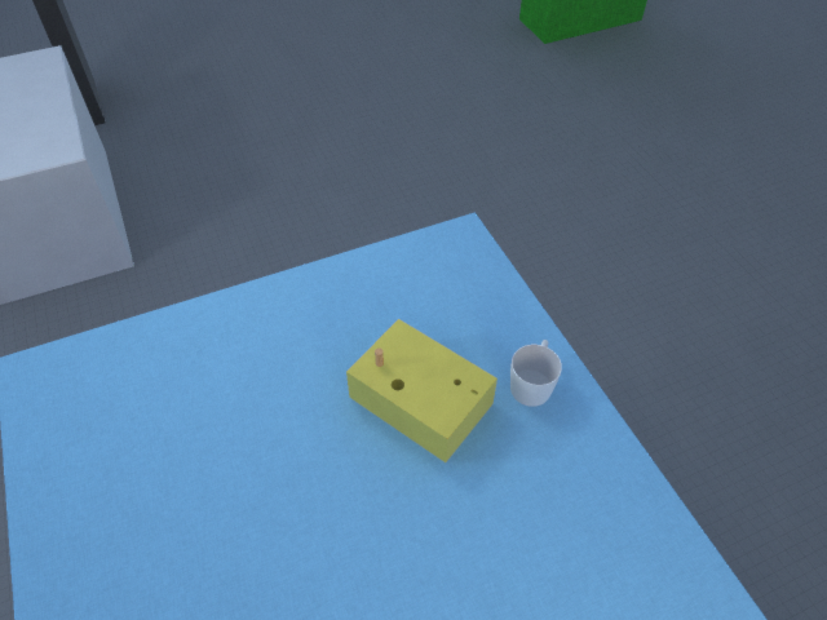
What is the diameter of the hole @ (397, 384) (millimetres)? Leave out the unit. 21
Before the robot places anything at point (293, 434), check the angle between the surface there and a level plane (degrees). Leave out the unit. 0
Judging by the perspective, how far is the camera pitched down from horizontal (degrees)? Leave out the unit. 51
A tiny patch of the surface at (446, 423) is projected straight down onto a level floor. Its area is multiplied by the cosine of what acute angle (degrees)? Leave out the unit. 0
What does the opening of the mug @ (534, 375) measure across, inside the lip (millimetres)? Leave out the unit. 75
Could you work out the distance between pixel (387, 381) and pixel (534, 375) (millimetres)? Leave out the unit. 254
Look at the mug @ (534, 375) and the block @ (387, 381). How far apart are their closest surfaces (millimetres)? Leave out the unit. 31
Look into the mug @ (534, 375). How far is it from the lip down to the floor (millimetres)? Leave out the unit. 63
